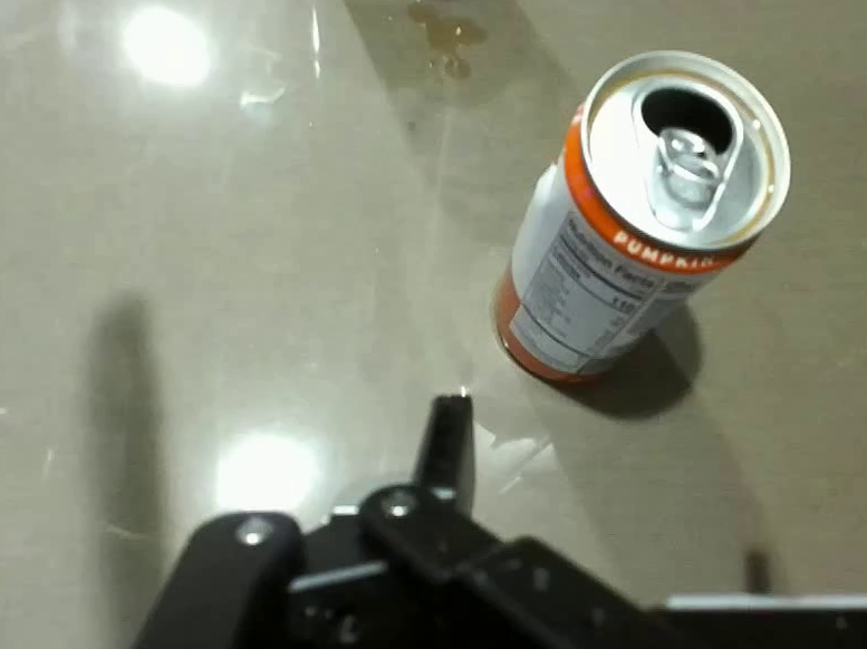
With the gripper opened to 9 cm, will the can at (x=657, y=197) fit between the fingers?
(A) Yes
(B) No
(A) Yes
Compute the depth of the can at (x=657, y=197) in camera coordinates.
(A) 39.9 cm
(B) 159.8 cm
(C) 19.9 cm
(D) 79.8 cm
(C) 19.9 cm
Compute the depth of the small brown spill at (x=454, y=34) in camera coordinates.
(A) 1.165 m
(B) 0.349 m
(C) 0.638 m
(B) 0.349 m
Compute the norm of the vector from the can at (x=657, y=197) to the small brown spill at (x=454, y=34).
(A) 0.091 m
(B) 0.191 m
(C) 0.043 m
(B) 0.191 m
